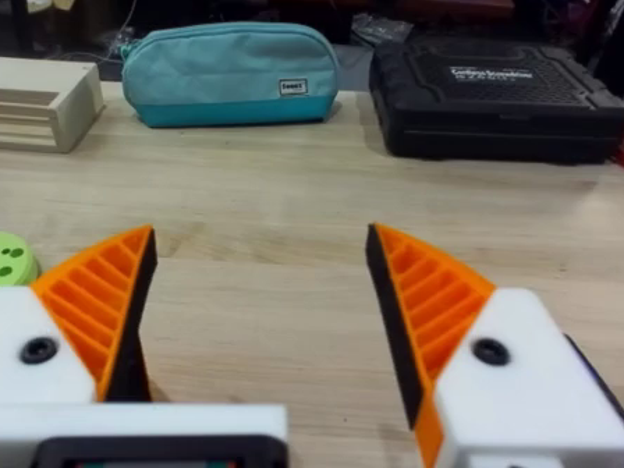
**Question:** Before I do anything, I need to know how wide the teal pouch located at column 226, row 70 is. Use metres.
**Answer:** 0.11 metres

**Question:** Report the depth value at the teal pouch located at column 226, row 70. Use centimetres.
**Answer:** 55 centimetres

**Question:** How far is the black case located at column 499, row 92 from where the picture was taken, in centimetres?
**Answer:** 51 centimetres

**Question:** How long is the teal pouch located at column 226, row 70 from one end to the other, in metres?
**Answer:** 0.24 metres

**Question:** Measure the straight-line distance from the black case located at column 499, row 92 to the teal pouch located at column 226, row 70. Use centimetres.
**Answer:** 28 centimetres

